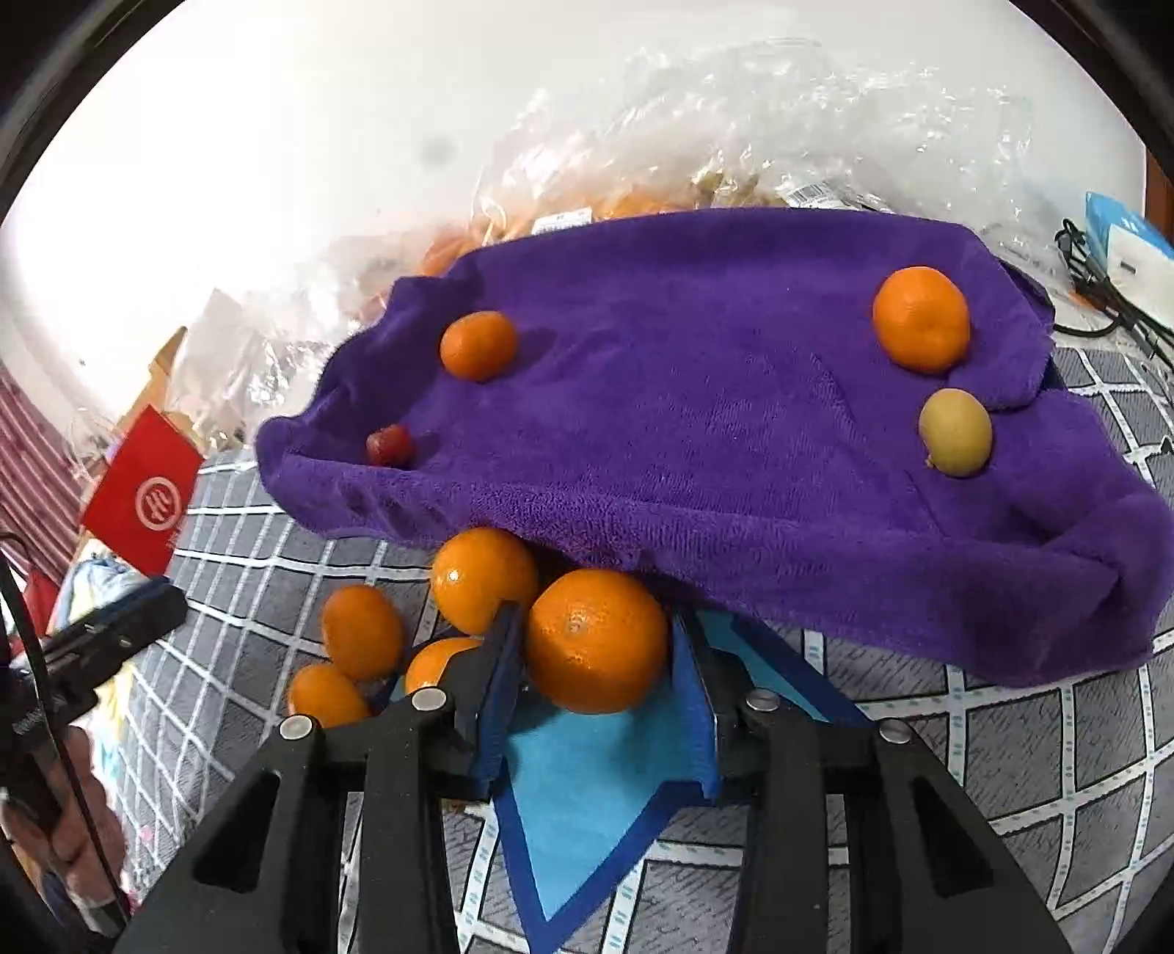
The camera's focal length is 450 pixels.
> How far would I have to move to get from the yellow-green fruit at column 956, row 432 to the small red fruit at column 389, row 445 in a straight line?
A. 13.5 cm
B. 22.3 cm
B
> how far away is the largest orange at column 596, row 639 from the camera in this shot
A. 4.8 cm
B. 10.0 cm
B
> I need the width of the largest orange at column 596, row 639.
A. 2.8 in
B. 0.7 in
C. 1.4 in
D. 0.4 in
C
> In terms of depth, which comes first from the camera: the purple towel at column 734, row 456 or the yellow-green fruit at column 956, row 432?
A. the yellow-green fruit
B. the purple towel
A
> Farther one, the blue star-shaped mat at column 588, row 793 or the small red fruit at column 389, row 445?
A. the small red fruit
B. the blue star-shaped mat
A
